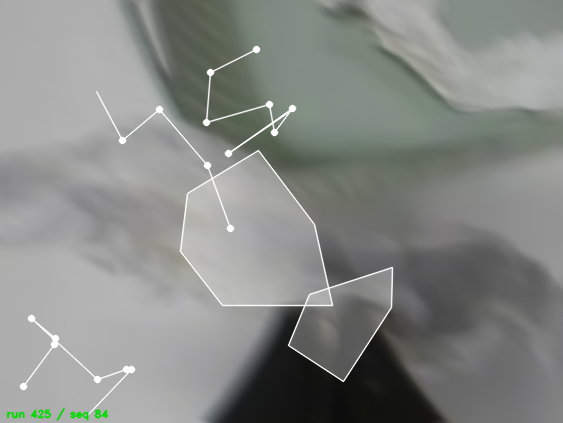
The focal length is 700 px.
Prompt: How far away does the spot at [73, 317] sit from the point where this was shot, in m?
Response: 0.282 m

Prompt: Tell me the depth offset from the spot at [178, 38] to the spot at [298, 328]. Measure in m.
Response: -0.145 m

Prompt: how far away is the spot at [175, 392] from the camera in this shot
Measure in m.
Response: 0.268 m

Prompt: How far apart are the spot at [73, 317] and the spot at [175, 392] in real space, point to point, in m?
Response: 0.051 m

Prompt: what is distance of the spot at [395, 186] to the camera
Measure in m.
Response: 0.272 m

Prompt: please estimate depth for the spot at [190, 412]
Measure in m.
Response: 0.265 m

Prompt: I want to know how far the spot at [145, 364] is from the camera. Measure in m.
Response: 0.272 m

